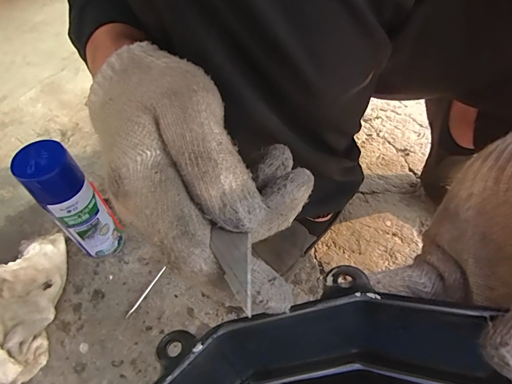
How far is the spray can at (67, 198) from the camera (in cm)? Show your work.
Opposite edges: (24, 145), (117, 251)
Physical size ≈ 19.5 cm
Size in the image = √((117 - 24)² + (251 - 145)²) = 141 px
Focal length ≈ 320 px
Distance from the camera = focal length · physical size / size in the image = 320 · 19.5 / 141 = 44.3 cm
